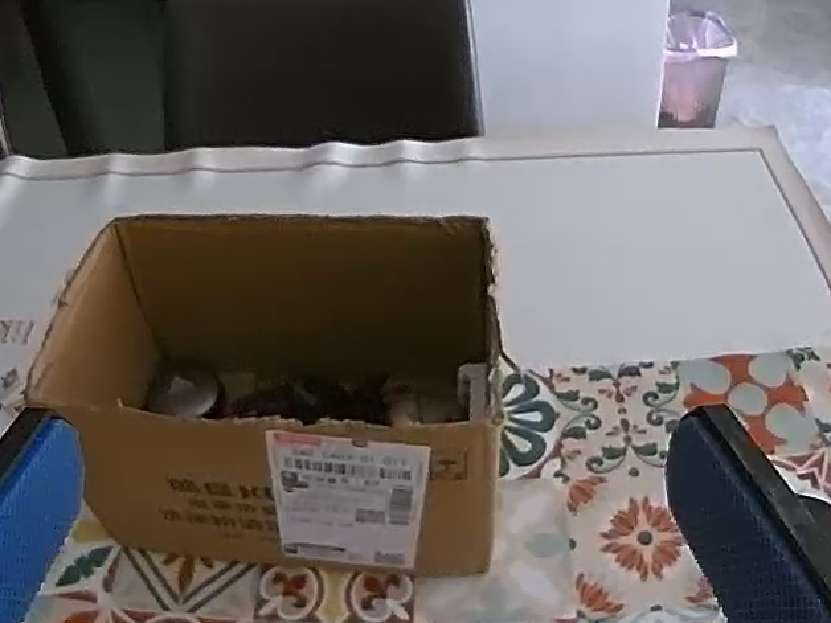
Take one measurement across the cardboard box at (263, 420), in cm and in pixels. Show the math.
True size: about 20.0 cm
Edges: (263, 561), (265, 217)
Size in pixels = sqrt((265 - 263)^2 + (561 - 217)^2) = 344 px
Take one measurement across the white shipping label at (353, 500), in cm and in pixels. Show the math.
True size: about 7.4 cm
Edges: (274, 492), (422, 508)
Size in pixels = sqrt((422 - 274)^2 + (508 - 492)^2) = 149 px
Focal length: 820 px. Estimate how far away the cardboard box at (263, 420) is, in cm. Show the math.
Depth = focal length * true size / size in pixels = 820 * 20.0 / 344 = 47.7 cm
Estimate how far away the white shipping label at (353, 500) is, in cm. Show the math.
Depth = focal length * true size / size in pixels = 820 * 7.4 / 149 = 40.7 cm
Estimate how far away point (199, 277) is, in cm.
49.9
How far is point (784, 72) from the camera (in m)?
2.304
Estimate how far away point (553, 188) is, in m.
0.724
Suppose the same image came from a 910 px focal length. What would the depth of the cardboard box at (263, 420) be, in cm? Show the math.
Depth = focal length * true size / size in pixels = 910 * 20.0 / 344 = 52.9 cm
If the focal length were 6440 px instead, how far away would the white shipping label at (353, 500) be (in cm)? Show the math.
Depth = focal length * true size / size in pixels = 6440 * 7.4 / 149 = 319.8 cm
